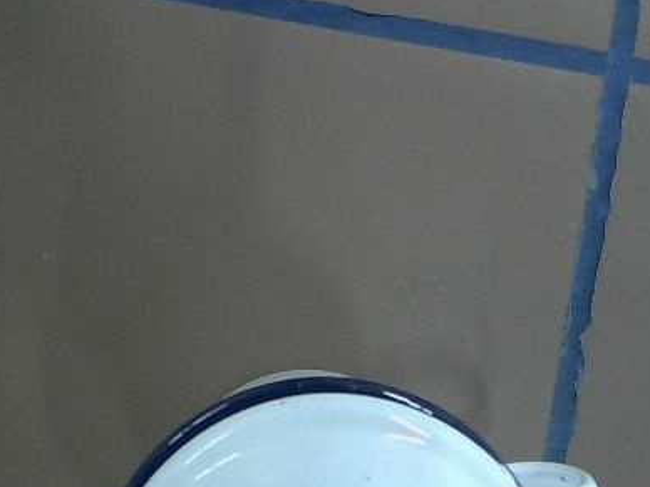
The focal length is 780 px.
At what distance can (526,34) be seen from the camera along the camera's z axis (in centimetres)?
29.7

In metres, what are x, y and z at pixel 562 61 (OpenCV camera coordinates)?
(0.088, -0.068, 0.298)

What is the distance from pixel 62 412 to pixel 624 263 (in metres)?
0.214

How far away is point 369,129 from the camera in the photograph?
0.292 m

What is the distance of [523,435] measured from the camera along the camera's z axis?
0.288 metres

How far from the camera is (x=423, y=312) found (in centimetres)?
28.9

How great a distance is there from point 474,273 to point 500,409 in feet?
0.167

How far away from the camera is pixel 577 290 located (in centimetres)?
29.3

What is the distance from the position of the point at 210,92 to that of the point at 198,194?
3.8 centimetres

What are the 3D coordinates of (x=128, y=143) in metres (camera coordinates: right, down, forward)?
(-0.073, -0.037, 0.287)

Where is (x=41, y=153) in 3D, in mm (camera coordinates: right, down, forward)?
(-105, -34, 285)

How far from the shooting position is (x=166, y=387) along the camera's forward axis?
0.925 ft

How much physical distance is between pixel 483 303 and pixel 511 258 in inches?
0.78

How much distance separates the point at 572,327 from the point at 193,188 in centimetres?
14.9

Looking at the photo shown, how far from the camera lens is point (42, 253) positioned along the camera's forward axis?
282 mm

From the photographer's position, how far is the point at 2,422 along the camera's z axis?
0.277m

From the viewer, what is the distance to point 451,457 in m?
0.173
